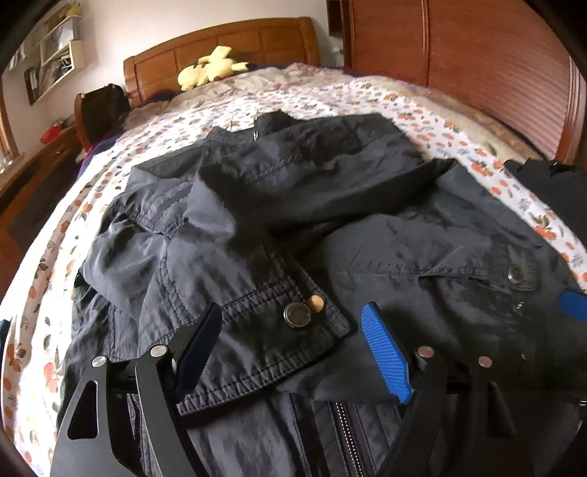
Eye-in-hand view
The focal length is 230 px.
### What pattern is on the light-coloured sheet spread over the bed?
It has a floral print with small orange and grey or brown motifs on a pale background.

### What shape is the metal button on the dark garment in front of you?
Round, like a disc

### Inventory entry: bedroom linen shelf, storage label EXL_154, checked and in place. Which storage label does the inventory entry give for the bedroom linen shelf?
The storage label for the bedroom linen shelf is EXL_154.

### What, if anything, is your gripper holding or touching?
It seems to be touching the dark clothing

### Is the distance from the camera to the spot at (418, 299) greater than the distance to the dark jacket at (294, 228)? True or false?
False.

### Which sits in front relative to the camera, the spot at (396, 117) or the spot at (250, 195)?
The spot at (250, 195).

